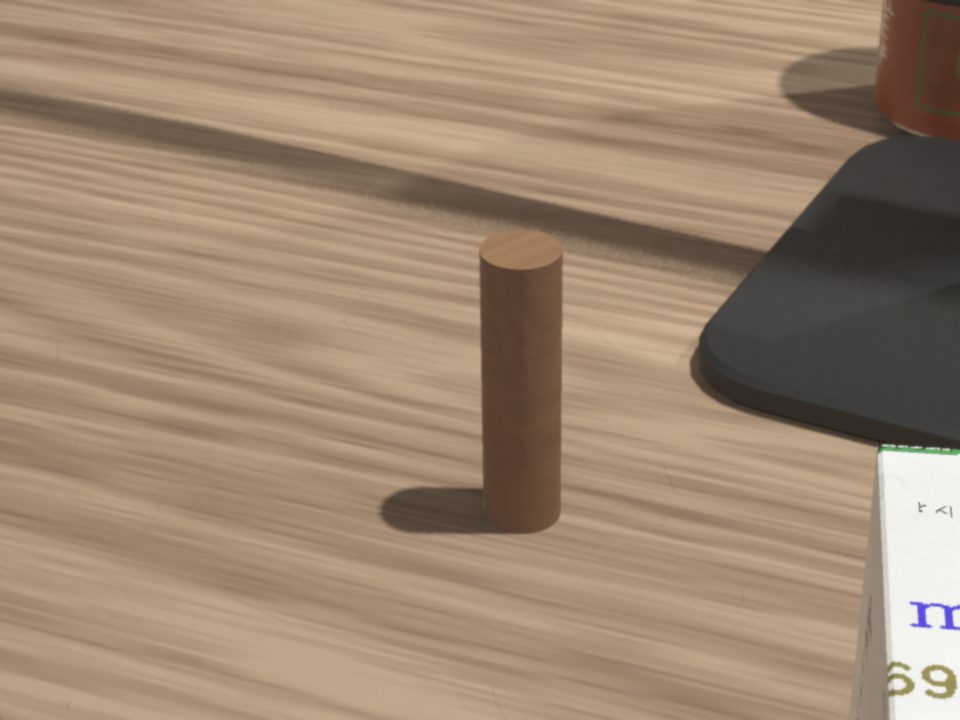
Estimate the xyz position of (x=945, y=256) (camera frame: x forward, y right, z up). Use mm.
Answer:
(596, 135, 30)

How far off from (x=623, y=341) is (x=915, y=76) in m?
0.166

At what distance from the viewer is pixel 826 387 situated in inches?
21.09

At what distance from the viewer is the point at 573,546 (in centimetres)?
49.4

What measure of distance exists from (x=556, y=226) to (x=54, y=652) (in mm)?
238

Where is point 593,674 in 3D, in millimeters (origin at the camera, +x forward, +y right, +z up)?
(453, 25, -70)

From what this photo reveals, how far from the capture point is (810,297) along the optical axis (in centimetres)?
57.6

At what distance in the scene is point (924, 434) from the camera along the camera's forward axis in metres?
0.521

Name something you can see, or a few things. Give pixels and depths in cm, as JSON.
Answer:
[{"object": "cylinder", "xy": [521, 379], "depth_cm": 47.6}]

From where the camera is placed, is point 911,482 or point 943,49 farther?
point 943,49

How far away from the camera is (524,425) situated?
19.00 inches

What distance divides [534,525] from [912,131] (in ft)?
0.834

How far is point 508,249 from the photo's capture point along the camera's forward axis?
469 millimetres

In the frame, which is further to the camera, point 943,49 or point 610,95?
point 610,95

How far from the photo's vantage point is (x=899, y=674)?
0.313 metres

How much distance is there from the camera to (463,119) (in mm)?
706

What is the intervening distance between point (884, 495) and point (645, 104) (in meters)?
0.379

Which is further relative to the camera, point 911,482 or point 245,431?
point 245,431
